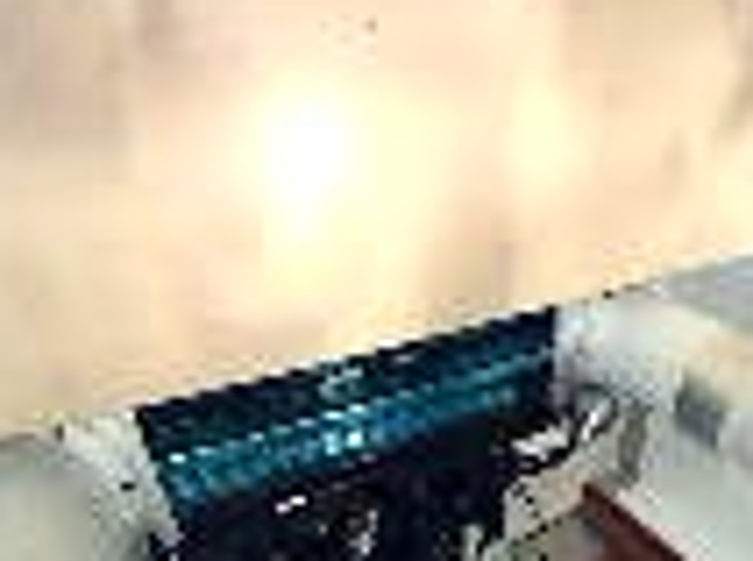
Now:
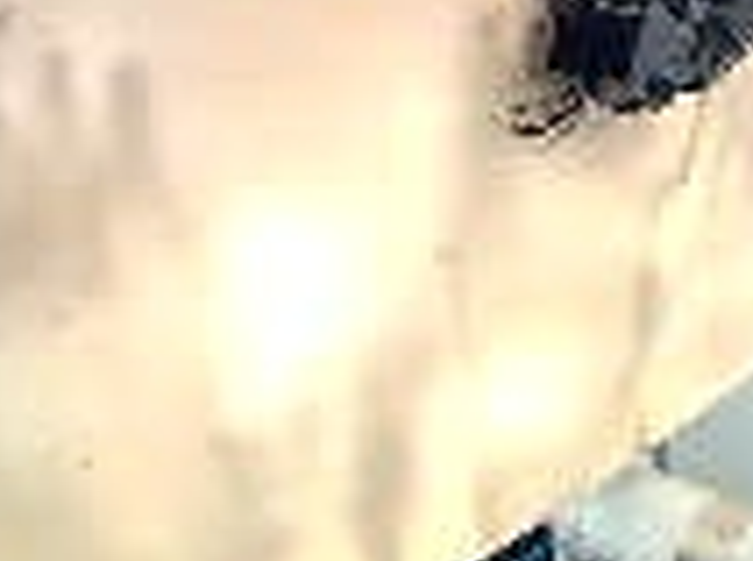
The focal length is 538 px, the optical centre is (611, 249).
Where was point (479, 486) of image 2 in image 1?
[521, 241]
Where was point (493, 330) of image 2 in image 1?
[572, 78]
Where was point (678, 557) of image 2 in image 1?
[682, 382]
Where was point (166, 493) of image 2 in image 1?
[205, 117]
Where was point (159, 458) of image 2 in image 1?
[212, 75]
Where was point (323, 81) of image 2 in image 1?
out of view
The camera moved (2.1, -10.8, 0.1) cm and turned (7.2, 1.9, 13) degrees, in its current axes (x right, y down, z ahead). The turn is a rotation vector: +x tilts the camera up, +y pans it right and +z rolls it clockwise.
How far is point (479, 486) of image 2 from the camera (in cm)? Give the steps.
Same point in image 1: (521, 241)
Lens distortion: too large to triangulate
Depth by eye ≈ 33.8 cm
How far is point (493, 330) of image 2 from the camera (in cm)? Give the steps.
Same point in image 1: (572, 78)
Lens distortion: small
With the camera's turn undone = (572, 78) rotated by (-7.2, -1.9, -13) degrees = (527, 164)
Disparity in y = 164 - 330 = -166 px
Pixels from centre = 164 - 249 = -85 px
Depth = (focal length * move down - pixels from centre * move ahead) / disparity = (538 * (-10.8) - (-85) * 0.1) / (-166) = (-5810.4 - (-8.5)) / (-166) = -5801.9 / (-166) = 35.0 cm
